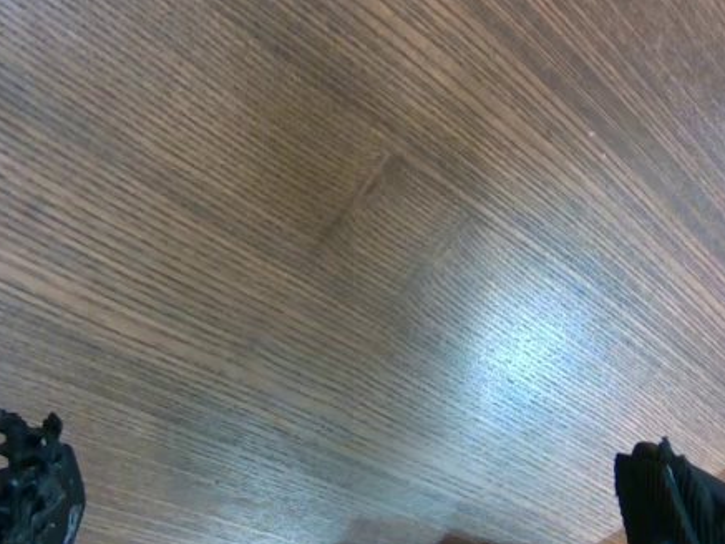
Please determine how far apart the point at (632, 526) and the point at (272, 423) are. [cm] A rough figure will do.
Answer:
roughly 13 cm
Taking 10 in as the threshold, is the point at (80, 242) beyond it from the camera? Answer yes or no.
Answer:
no
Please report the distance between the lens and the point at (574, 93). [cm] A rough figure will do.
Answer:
roughly 19 cm
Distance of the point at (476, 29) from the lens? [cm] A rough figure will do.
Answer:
roughly 17 cm
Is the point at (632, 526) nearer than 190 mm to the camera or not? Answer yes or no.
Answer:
yes
